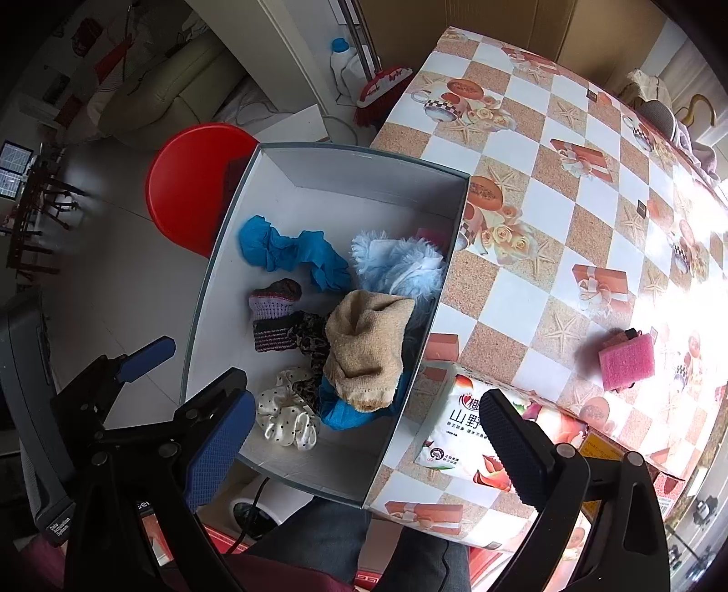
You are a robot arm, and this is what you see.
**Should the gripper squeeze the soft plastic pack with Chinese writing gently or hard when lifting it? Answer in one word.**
Gently

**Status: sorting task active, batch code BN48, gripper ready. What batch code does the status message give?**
Batch code BN48

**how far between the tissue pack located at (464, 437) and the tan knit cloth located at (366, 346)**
Roughly 12.9 centimetres.

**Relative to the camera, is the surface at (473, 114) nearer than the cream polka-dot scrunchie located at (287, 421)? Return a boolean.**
False

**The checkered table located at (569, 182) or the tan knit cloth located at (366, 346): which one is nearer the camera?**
The tan knit cloth.

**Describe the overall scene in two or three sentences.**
An open bin holding several crumpled cloth items sits beside a table with a patterned covering. Black gripper arms reach in from the bottom of the view, and a person's legs are visible below. Other household furniture and items can be seen in the background.

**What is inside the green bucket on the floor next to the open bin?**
The bucket is red, not green.

